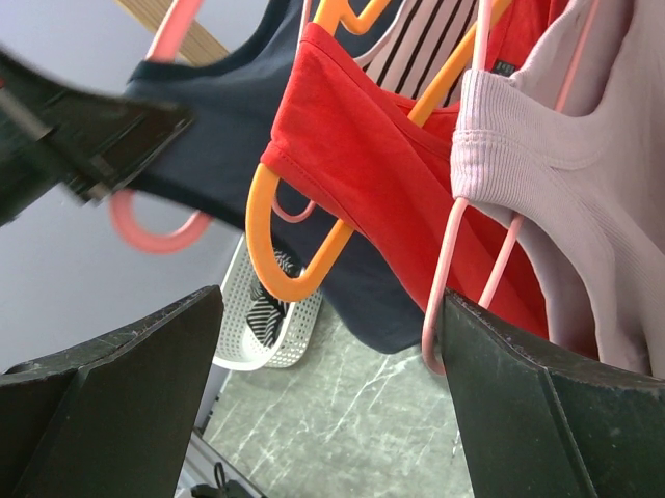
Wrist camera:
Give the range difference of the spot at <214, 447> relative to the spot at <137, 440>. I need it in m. The spot at <214, 447> sits 0.69 meters further back.
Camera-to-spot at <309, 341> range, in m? 0.74 meters, roughly.
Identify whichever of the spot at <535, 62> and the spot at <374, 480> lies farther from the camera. That's the spot at <374, 480>.
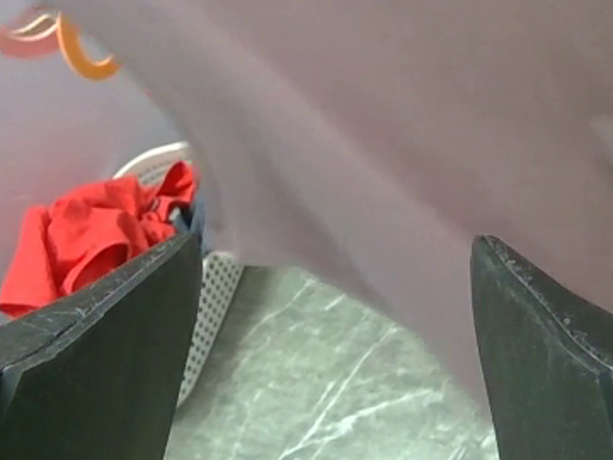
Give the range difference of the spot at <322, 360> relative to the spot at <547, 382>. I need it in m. The spot at <322, 360> sits 0.58 meters further back.
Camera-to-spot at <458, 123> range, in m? 0.35 meters, roughly.
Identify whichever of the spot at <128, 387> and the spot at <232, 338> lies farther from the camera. That's the spot at <232, 338>.
